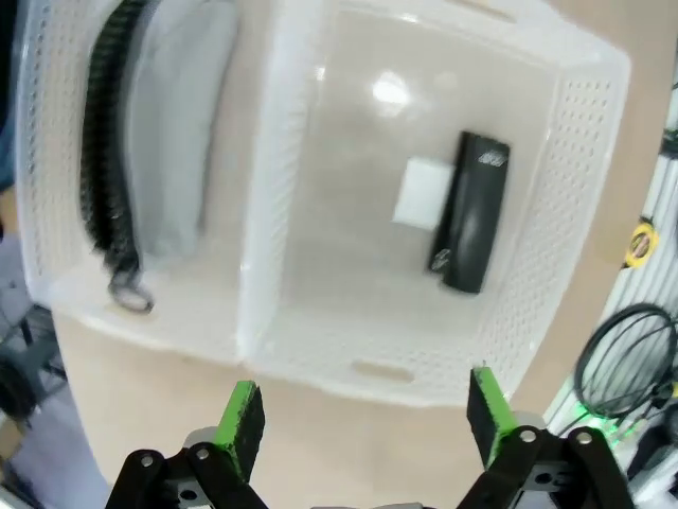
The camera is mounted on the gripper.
<question>Range to the table near <318, 424>?</question>
<answer>409 mm.</answer>
<question>Range to the point at <192, 100>?</question>
<answer>246 mm.</answer>
<question>Range to the black block near <470, 211>?</question>
<answer>250 mm.</answer>
<question>Range to the point at <354, 232>?</question>
<answer>309 mm.</answer>
